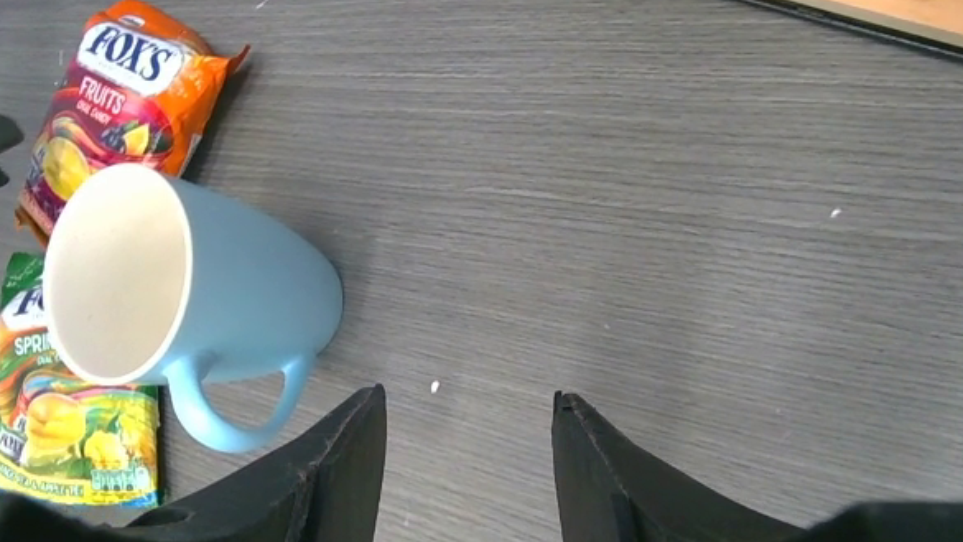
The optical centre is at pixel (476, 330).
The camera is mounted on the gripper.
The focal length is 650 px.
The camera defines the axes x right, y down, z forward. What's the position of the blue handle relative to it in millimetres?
(-95, 30, 220)
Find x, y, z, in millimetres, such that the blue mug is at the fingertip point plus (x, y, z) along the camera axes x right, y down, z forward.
(-93, -22, 75)
